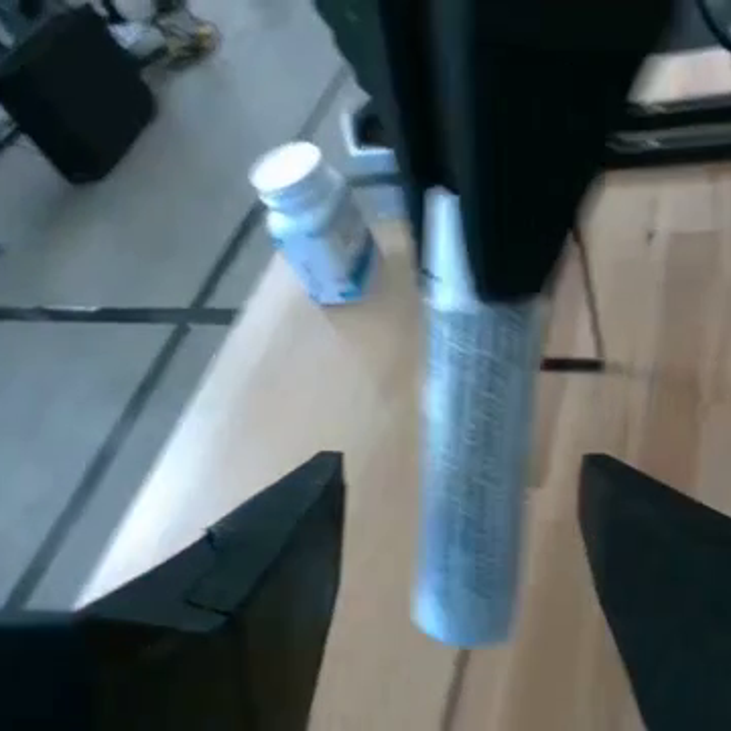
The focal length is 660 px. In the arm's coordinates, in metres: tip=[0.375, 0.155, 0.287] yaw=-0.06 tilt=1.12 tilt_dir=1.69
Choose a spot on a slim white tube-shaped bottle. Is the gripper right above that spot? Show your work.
Slim white tube-shaped bottle: at (484, 336)
Going straight down, the gripper lands at: (475, 486)
Error right in the image ≈ 0.008 m
Error up in the image ≈ 0.014 m
Image right, in the arm's axes = (cos(yaw), sin(yaw)) = (cos(-0.06), sin(-0.06)) = (0.998, -0.060)
Image up, in the arm's axes = (-sin(yaw), cos(yaw)) = (0.060, 0.998)
Move = error right · image right + error up · image up = 0.008 · (0.998, -0.060) + 0.014 · (0.060, 0.998) = (0.009, 0.013) m
New position = tip + move = (0.375, 0.155) + (0.009, 0.013) = (0.384, 0.168) m
Distance to move = √(0.009² + 0.013²) = 0.016 m
Lined up (within 0.02 m)? 0.016 < 0.02, so yes
